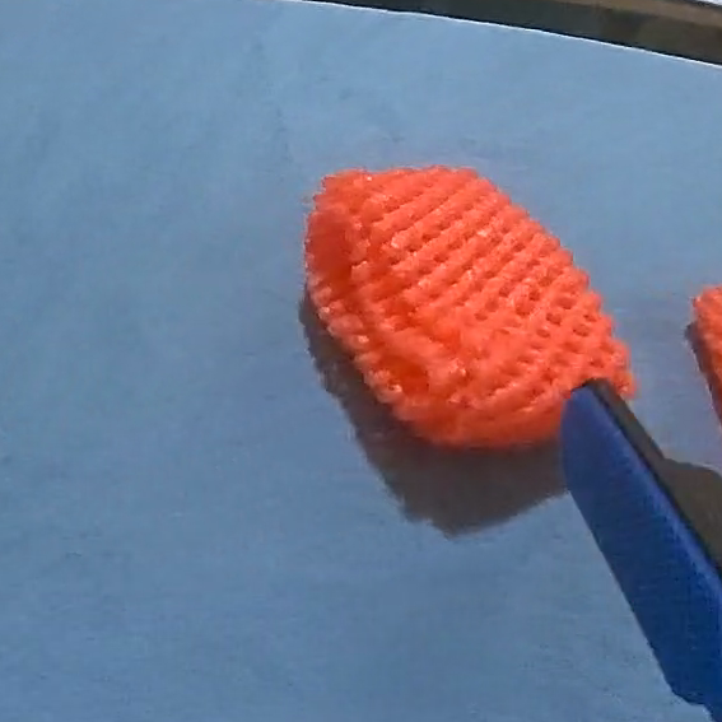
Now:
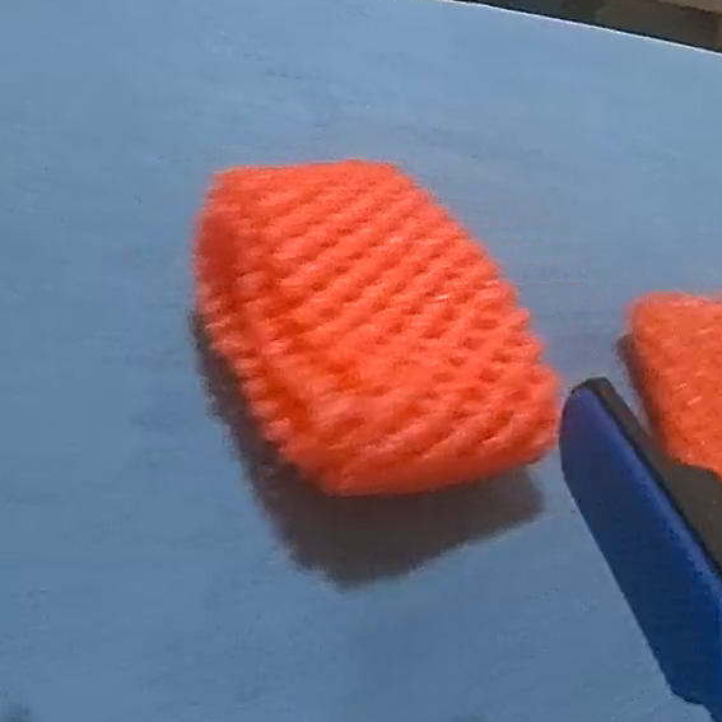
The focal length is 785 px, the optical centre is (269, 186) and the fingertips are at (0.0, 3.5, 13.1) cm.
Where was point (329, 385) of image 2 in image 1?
[439, 352]
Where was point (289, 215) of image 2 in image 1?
[394, 212]
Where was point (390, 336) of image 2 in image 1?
[486, 313]
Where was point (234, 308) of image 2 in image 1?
[347, 293]
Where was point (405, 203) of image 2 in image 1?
[489, 202]
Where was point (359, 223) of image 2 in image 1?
[453, 219]
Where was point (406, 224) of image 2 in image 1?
[492, 220]
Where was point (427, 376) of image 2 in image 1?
[520, 345]
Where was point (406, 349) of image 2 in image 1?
[501, 323]
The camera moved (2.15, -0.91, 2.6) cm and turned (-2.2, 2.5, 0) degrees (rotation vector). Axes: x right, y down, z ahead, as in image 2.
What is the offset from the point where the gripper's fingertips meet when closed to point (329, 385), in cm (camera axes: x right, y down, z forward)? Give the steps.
Same point in image 1: (439, 352)
Lens distortion: too large to triangulate
Depth by eye ~ 17.2 cm
Right of the camera = (x - centre x) * depth / focal length = (329 - 269) * 17.2 / 785 = 1.3 cm
Down from the camera = (y - centre y) * depth / focal length = (385 - 186) * 17.2 / 785 = 4.4 cm
Offset = (right, down, depth) - fingertips = (1.3, 4.4, 17.2) - (0.0, 3.5, 13.1) = (1.3, 0.9, 4.1) cm
Would closing now pinch that exact spot? no
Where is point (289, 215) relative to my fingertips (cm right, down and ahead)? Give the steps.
Same point in image 1: (394, 212)
Lens distortion: small
With the camera's turn undone = (394, 212) rotated by (2.2, -2.5, 0) degrees = (359, 182)
Parallax in x = 359 - 289 = 70 px
Pixels from centre = 359 - 269 = 90 px
Depth = (focal length * move right - pixels from centre * move ahead) / parallax = (785 * 2.15 - 90 * 2.6) / 70 = (1687.75 - 234) / 70 = 1453.75 / 70 = 20.8 cm
Right of the camera = (x - centre x) * depth / focal length = (289 - 269) * 20.8 / 785 = 0.5 cm
Down from the camera = (y - centre y) * depth / focal length = (215 - 186) * 20.8 / 785 = 0.8 cm
Offset = (right, down, depth) - fingertips = (0.5, 0.8, 20.8) - (0.0, 3.5, 13.1) = (0.5, -2.7, 7.7) cm
Would closing now pinch that exact spot? no
